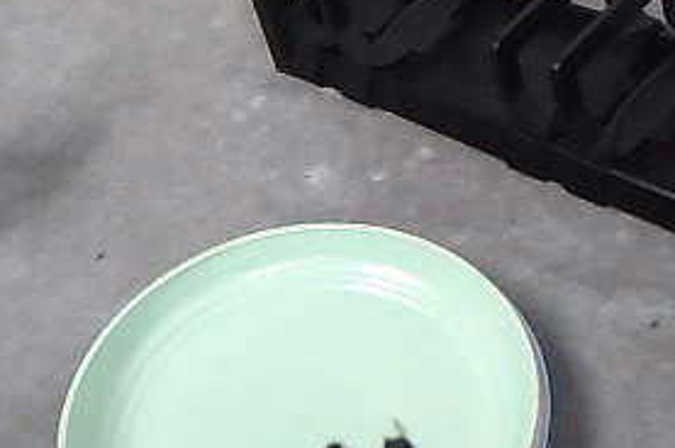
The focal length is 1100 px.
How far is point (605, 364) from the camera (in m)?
0.482
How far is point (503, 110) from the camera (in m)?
0.576
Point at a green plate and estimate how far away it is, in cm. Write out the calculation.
Pixel: (286, 342)
Edge pixels: (66, 402), (545, 443)
Size in the image = sqrt((545 - 66)^2 + (443 - 402)^2) = 481 px
True size ≈ 21.1 cm
Depth = focal length * true size / size in the image = 1100 * 21.1 / 481 = 48.3 cm
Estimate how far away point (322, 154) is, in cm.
62.4
